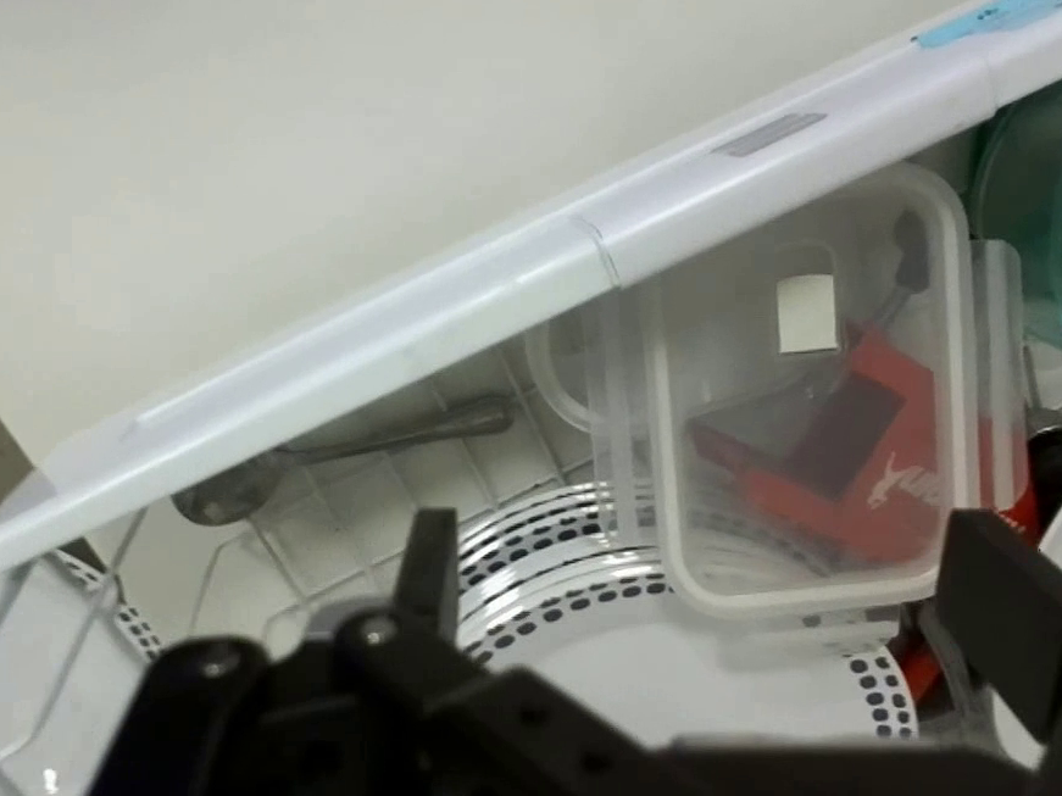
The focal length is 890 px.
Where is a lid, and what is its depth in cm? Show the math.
Pixel: (810, 324)
Edges: (650, 402), (974, 381)
Apparent size = √((974 - 650)² + (402 - 381)²) = 325 px
Actual size ≈ 13.5 cm
Distance = focal length × actual size / apparent size = 890 × 13.5 / 325 = 37.0 cm
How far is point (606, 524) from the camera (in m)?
0.40
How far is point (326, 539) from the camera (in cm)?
42.8
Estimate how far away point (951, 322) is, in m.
0.37
